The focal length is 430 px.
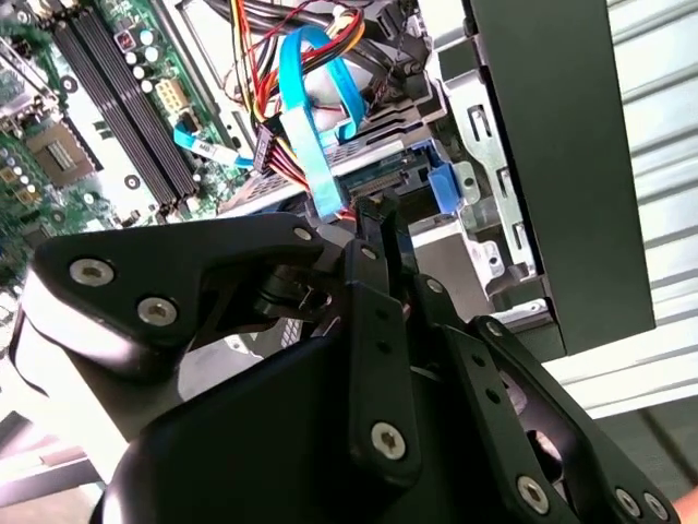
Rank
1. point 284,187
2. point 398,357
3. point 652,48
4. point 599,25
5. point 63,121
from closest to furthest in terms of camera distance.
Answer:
1. point 398,357
2. point 599,25
3. point 284,187
4. point 652,48
5. point 63,121

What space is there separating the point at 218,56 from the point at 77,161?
13.1 cm

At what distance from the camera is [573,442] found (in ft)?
0.307

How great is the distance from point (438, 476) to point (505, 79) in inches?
4.51

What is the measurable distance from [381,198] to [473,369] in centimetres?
8.7

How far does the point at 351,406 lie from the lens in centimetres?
6.7

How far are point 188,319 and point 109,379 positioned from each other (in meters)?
0.015

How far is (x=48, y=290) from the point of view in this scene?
0.210ft

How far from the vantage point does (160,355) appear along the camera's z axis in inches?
2.62

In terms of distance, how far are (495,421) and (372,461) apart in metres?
0.030

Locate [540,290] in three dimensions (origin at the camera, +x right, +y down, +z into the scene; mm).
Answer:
(76, 12, 170)

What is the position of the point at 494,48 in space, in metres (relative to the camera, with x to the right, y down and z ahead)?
(0.044, -0.063, 0.128)

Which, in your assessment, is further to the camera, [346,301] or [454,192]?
[454,192]

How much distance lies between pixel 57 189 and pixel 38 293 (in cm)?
32.0

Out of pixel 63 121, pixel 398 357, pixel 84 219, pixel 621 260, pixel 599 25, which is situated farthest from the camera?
pixel 84 219

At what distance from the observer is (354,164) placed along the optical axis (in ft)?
0.568

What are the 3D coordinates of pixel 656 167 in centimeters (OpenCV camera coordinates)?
(22.5, -6.8, 31.2)

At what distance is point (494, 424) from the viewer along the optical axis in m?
0.078

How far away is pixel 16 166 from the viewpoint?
318 millimetres

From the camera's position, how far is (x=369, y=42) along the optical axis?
22.3cm

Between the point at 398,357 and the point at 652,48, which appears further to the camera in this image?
the point at 652,48

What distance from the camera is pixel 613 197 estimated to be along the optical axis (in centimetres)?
14.6

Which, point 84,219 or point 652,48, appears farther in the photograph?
point 84,219
